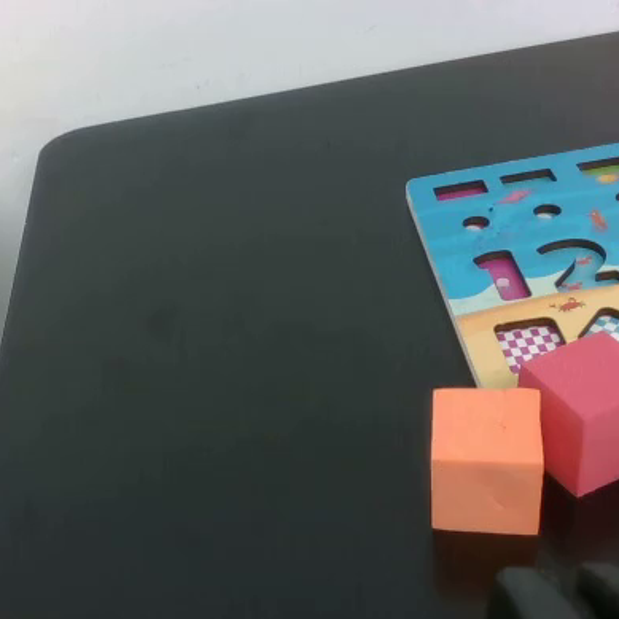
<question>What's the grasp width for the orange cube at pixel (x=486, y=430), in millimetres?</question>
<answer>33</answer>
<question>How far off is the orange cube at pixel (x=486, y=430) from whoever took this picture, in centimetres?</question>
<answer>31.2</answer>
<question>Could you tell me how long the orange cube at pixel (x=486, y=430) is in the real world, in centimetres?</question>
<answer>4.7</answer>
